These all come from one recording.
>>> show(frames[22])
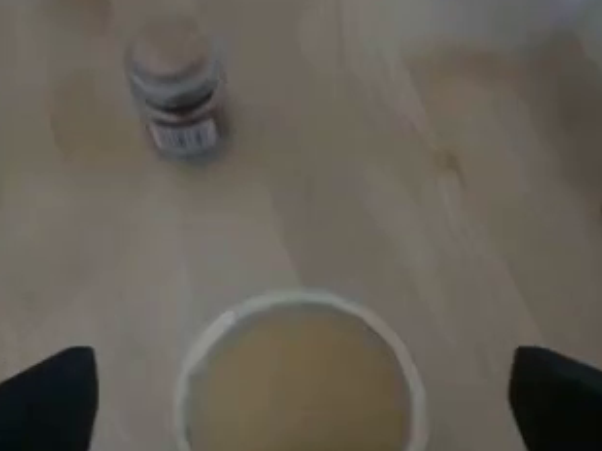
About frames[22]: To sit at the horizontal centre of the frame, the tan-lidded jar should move right.
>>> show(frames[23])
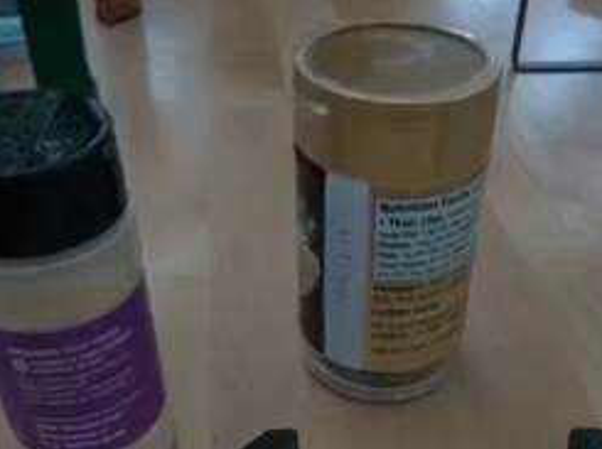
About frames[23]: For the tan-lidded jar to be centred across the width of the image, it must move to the left.
